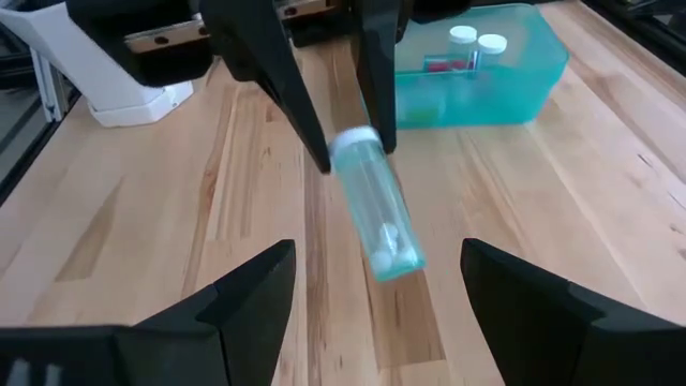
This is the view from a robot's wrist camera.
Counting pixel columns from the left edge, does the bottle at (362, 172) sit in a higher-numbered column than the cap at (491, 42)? No
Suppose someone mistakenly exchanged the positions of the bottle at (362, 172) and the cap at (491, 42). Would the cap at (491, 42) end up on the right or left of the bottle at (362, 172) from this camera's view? Left
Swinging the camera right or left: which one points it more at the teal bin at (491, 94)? Right
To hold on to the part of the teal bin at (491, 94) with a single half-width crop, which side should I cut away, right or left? Left
